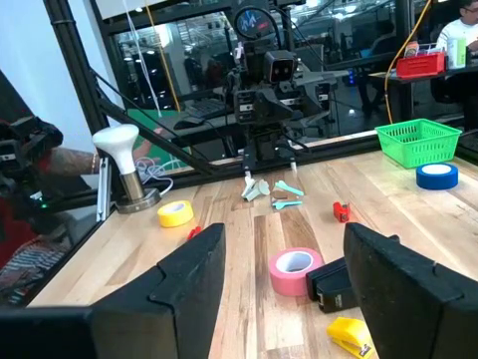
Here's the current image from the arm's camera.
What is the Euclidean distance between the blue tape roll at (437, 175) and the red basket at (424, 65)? 2073mm
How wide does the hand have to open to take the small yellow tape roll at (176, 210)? 60mm
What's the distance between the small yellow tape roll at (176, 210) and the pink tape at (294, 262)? 282mm
